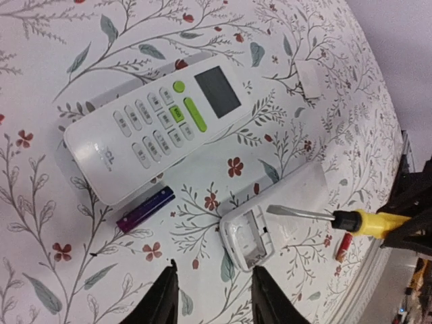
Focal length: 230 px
Q1. Exceeds 2.2 cm in width: the face-up remote @ (162,128)? (yes/no)
A1. Yes.

Q2. Let me know the depth of the face-down remote @ (273,219). Give it in cm. Round it. Answer in a sentence.
A2. The face-down remote @ (273,219) has a depth from the camera of 18 cm.

Q3. The face-up remote @ (162,128) — depth? Give it in cm. Round it. Answer in a sentence.
A3. Relative to the camera, the face-up remote @ (162,128) sits at a depth of 14 cm.

Q4. Let me know the depth of the dark battery @ (145,210). Give it in cm. Round it. Answer in a sentence.
A4. The distance between the lens and the dark battery @ (145,210) is 14 cm.

